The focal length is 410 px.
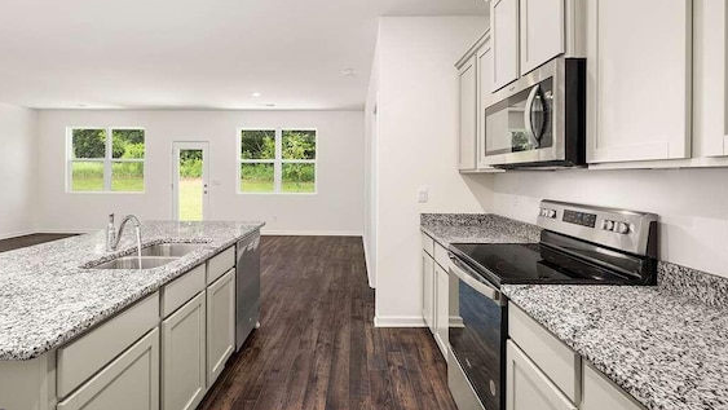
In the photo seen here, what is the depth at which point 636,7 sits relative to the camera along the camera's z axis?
4.12 feet

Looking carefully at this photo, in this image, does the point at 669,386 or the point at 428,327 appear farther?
the point at 428,327

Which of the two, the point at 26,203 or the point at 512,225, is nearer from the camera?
the point at 512,225

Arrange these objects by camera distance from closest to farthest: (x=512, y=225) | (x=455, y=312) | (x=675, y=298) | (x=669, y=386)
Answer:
(x=669, y=386), (x=675, y=298), (x=455, y=312), (x=512, y=225)

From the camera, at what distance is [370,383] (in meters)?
2.52

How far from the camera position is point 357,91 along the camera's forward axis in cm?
667

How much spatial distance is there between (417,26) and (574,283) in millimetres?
2632

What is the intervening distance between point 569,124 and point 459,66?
1.91 m

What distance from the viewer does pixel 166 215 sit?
8609 millimetres

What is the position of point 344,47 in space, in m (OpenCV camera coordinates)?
(-0.21, -1.71, 4.40)

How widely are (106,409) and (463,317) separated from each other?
5.05ft

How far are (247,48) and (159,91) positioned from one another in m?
3.06

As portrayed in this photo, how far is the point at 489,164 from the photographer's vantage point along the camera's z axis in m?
2.53

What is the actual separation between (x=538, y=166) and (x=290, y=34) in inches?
118

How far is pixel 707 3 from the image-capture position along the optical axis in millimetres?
1025

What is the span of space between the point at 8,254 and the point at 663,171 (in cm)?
295

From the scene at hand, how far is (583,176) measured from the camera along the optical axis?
6.99ft

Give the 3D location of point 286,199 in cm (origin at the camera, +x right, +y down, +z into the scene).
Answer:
(-168, -11, 874)

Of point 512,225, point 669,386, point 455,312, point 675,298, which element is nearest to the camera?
point 669,386

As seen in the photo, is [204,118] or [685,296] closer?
[685,296]

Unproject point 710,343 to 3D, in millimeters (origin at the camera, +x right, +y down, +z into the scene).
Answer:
(839, 335, 1031)

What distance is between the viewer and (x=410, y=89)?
135 inches

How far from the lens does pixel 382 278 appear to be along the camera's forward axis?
3472 millimetres
